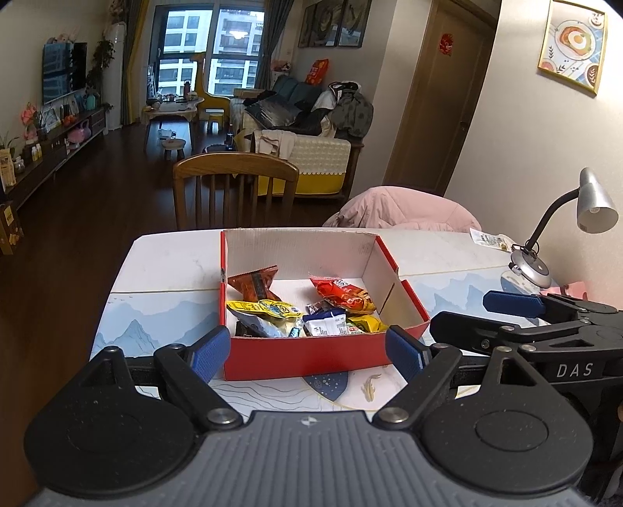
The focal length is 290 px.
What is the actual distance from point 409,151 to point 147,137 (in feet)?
10.123

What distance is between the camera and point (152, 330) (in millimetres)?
402

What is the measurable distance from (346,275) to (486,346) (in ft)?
1.475

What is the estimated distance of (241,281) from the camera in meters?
0.459

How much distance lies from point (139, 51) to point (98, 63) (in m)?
0.751

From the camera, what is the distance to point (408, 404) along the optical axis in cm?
6.4

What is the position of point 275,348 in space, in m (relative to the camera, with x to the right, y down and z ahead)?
(-0.039, 0.103, 0.327)

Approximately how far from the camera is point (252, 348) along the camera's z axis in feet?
1.051

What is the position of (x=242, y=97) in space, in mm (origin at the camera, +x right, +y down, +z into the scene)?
(-1036, -2540, 3985)

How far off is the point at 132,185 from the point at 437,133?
2.802 m

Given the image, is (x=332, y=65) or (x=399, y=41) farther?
(x=332, y=65)

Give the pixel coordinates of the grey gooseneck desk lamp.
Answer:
(592,202)

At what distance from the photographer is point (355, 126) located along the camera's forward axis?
1.998 m

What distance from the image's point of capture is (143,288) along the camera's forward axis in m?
0.463

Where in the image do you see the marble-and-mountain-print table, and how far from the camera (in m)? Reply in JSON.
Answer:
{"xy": [171, 265], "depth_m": 0.522}

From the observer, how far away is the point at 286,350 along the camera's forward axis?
1.094 feet

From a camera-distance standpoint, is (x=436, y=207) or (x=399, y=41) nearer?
(x=436, y=207)

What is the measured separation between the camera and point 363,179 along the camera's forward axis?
2370mm

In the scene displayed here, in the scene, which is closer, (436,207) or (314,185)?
(436,207)
